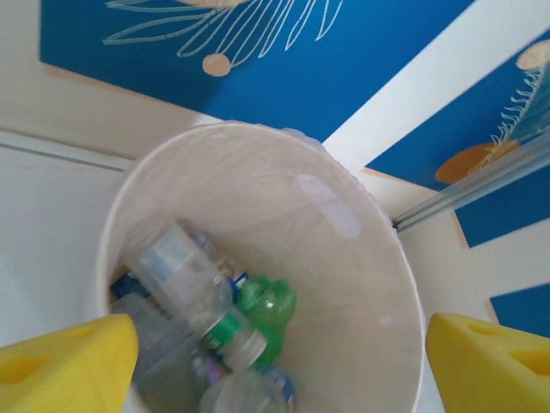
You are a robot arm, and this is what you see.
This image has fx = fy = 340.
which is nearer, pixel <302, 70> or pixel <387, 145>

It looks like pixel <302, 70> is nearer.

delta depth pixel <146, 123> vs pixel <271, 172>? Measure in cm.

I'd say 15.9 centimetres.

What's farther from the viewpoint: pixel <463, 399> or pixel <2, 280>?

My answer is pixel <2, 280>.

